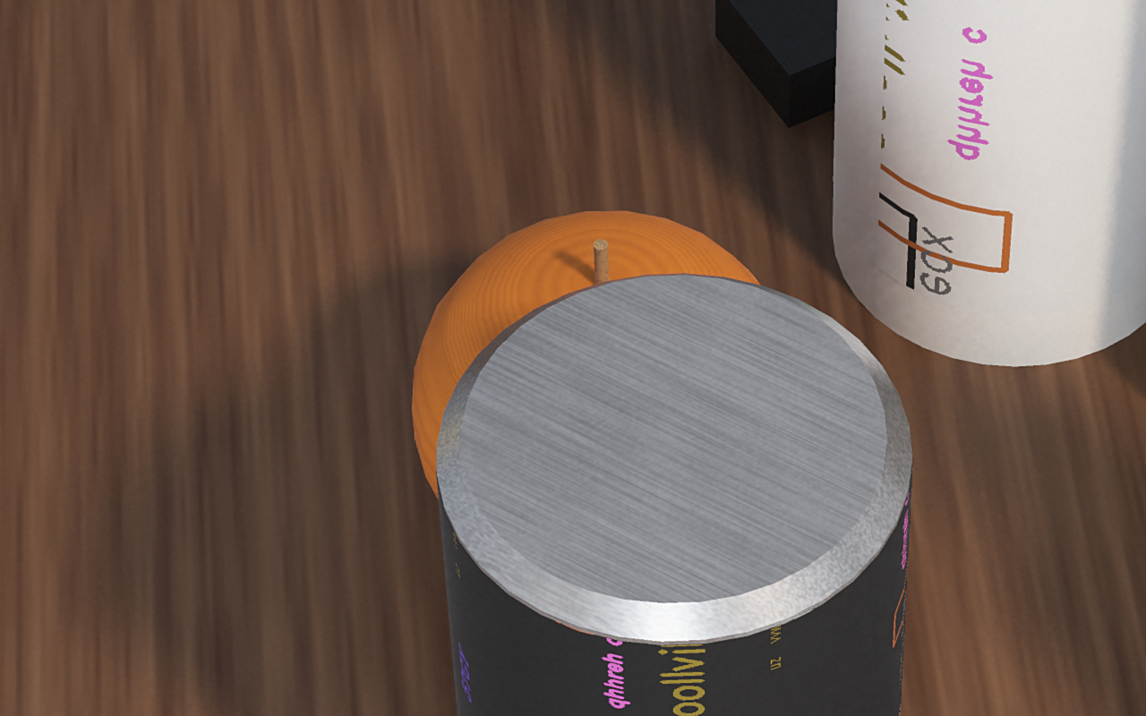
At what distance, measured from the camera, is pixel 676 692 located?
63.2 centimetres

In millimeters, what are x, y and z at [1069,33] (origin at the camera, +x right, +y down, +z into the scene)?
(87, -57, 727)

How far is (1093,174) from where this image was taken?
2.481ft

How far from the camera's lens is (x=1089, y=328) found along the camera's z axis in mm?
790

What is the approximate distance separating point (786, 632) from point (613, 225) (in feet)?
0.430

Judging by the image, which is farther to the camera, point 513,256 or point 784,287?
point 784,287

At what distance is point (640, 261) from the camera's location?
0.729m

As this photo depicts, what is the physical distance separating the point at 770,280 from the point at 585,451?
17.6 cm

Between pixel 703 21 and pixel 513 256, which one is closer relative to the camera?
pixel 513 256

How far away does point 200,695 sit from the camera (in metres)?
0.750

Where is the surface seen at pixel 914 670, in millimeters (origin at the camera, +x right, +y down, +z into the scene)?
(61, 56, 748)

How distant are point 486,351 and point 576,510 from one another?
37 mm

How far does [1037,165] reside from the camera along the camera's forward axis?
75.2 centimetres

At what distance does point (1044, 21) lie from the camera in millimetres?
724

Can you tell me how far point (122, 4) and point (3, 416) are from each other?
0.112m

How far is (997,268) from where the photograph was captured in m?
0.774

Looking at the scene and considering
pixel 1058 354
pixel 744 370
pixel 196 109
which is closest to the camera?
pixel 744 370

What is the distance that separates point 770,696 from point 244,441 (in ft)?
0.591

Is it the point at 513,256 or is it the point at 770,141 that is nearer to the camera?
the point at 513,256

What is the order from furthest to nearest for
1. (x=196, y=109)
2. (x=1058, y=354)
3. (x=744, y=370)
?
(x=196, y=109)
(x=1058, y=354)
(x=744, y=370)

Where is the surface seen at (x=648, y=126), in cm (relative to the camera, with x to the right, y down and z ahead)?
(1.5, -4.7, 83.9)

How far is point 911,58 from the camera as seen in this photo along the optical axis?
0.743 metres

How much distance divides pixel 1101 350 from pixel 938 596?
68 millimetres
